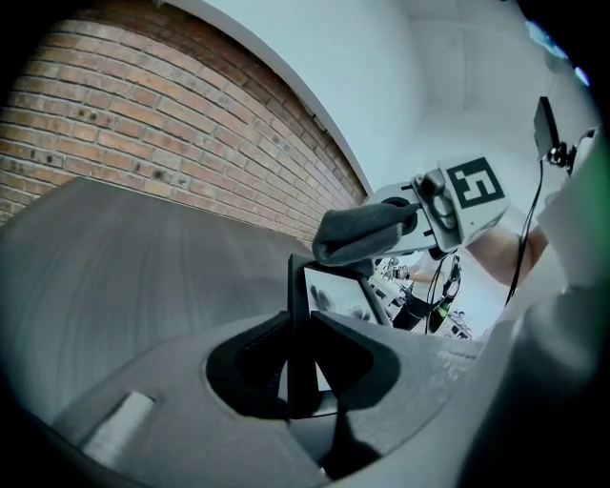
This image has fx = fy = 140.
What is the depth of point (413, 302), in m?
1.189
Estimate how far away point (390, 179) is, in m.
1.300
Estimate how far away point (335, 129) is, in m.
0.640
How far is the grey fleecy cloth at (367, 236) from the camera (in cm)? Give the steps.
True size ≈ 9.6 cm
Endpoints: (316, 234), (400, 238)
Size in pixels = √((400 - 316)² + (238 - 234)²) = 84 px
Depth = focal length × true size / size in pixels = 140 × 9.6 / 84 = 16.0 cm
